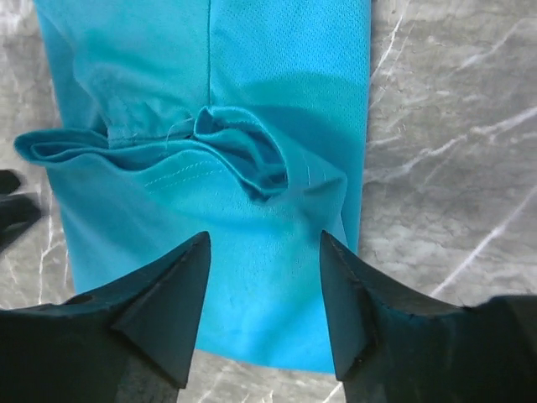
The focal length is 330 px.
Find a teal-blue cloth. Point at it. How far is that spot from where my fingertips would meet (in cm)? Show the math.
Where the fingertips would meet: pixel (263, 240), depth ≈ 14.9 cm
Teal-blue cloth: pixel (215, 113), depth ≈ 17.3 cm
Ahead = object depth − fingertip depth = 17.3 − 14.9 = 2.4 cm
Right of the fingertips ≈ -2.6 cm
Down from the fingertips ≈ -6.4 cm
Distance = √(ahead² + right² + down²) = √(2.4² + (-2.6)² + (-6.4)²) = 7.3 cm
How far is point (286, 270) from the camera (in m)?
0.20
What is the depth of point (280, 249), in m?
0.19
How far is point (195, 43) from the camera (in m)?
0.18
